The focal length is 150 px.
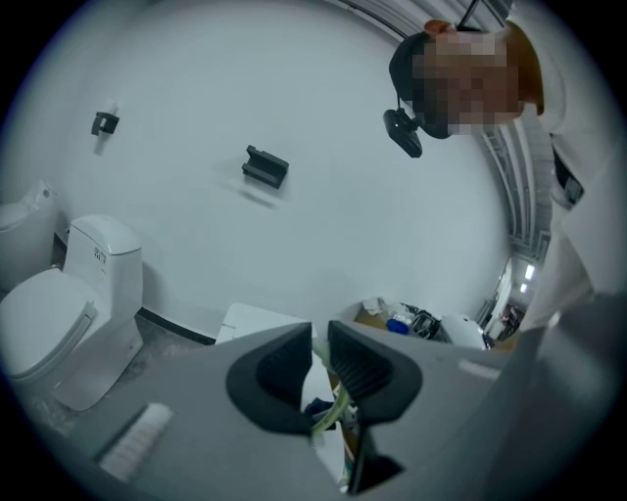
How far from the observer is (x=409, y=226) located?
791mm

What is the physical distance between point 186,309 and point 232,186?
2.422 ft

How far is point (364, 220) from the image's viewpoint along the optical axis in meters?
0.726

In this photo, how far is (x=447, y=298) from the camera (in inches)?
43.80

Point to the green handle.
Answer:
[338,412]

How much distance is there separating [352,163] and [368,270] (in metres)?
0.574

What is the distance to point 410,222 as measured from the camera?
30.96 inches

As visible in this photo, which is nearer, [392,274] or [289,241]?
[289,241]

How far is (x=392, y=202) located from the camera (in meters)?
0.728

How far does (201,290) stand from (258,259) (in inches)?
14.60

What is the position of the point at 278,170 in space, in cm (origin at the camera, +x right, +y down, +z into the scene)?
(-15.8, -32.8, 55.6)

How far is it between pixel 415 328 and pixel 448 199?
890 millimetres

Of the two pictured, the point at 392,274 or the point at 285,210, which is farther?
the point at 392,274

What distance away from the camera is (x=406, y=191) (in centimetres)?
72.8

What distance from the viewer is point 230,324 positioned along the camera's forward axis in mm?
471

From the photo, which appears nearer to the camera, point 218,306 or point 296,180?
point 296,180

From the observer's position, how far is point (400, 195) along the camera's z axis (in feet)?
2.384

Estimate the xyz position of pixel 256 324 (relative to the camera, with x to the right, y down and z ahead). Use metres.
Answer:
(-0.246, 0.302, 0.535)
